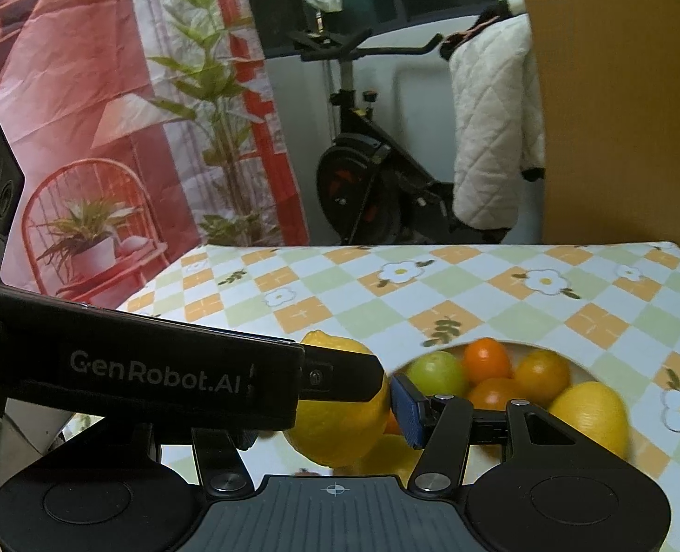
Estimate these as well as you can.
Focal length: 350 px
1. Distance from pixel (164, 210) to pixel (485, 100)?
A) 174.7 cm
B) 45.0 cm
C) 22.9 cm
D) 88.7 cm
D)
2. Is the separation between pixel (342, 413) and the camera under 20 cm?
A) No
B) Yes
B)
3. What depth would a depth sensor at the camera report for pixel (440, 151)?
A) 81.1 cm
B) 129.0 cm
B)
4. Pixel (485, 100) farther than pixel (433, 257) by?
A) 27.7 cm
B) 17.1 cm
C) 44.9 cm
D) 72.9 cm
B)
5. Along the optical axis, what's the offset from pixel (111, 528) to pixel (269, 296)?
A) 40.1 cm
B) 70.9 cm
A)
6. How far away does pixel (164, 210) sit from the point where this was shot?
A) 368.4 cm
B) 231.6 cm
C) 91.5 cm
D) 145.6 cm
C)
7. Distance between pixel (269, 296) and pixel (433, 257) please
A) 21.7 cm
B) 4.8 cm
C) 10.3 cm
A)
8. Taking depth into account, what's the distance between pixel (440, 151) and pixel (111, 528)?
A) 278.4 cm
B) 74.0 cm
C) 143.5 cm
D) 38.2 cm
C)
